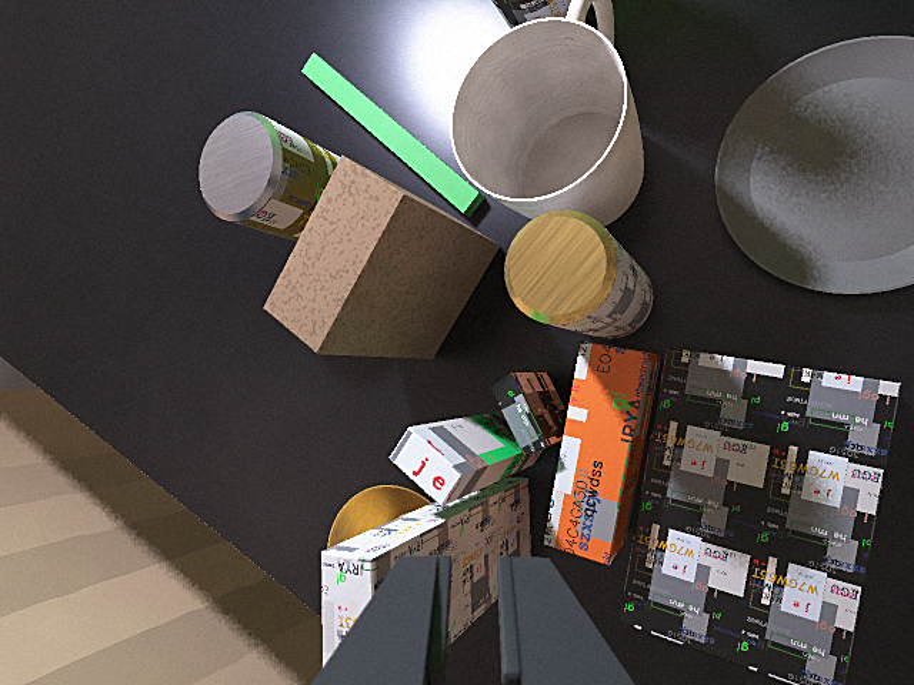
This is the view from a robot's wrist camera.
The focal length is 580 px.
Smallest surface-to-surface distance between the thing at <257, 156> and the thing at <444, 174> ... 0.03 m
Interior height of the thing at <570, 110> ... 0.10 m
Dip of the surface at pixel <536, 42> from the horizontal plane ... 89°
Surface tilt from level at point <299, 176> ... 90°
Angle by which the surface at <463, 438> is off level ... 90°
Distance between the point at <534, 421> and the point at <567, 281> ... 0.10 m
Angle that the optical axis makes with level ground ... 64°
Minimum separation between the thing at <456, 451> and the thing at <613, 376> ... 0.02 m
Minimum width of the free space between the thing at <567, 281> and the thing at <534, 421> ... 0.04 m
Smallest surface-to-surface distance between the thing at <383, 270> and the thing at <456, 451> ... 0.07 m
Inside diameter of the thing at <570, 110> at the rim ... 0.09 m
